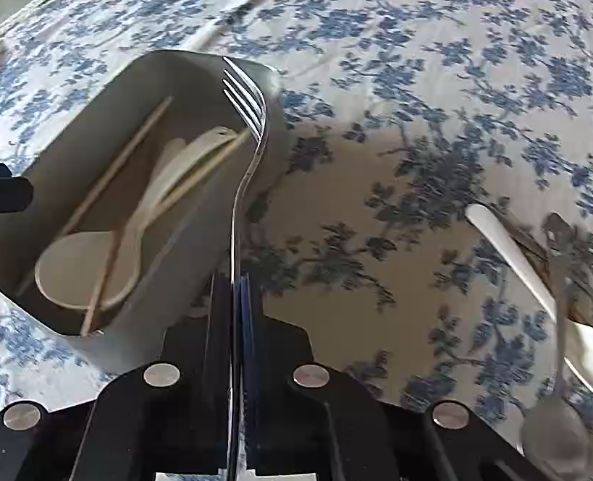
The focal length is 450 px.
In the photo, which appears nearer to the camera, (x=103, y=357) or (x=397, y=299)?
(x=103, y=357)

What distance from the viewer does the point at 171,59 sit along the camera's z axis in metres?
0.30

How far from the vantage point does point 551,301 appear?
22.6cm

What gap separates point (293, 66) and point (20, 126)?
26.1 cm

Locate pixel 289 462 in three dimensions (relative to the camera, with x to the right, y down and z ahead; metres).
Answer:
(0.000, 0.041, 0.074)

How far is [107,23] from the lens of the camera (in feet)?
1.47

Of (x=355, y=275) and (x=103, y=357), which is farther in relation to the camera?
(x=355, y=275)

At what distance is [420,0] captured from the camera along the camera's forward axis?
0.42 m

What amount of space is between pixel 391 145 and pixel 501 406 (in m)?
0.19

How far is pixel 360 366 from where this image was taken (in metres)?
0.22

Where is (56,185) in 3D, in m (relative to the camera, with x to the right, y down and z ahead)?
(-0.158, -0.033, 0.264)

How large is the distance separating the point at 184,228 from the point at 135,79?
161 mm

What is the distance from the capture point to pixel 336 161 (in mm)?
299

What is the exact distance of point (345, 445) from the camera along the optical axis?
0.07m

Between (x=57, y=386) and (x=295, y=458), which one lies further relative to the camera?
(x=57, y=386)

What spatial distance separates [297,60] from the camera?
36.8 centimetres

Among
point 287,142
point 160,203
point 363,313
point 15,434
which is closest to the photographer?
point 15,434

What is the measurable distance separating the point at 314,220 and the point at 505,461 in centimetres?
21.8

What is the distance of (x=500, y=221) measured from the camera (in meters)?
0.26

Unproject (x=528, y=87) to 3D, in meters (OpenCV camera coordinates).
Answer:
(0.206, -0.123, 0.334)

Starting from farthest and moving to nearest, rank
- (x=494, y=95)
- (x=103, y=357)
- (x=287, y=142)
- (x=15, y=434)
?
(x=494, y=95)
(x=287, y=142)
(x=103, y=357)
(x=15, y=434)

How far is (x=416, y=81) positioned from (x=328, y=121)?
0.09 meters

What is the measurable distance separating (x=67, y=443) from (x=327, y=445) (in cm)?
4.7
